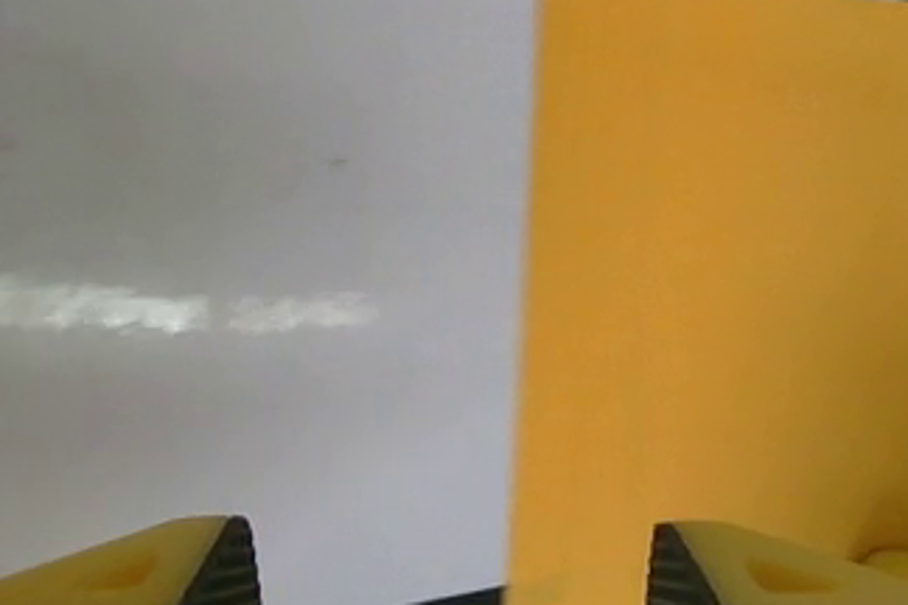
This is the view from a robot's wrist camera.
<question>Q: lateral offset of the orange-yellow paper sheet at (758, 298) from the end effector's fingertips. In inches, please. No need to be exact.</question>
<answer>2 right</answer>
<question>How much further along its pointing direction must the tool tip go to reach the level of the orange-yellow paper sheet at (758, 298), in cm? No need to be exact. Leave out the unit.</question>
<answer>9</answer>
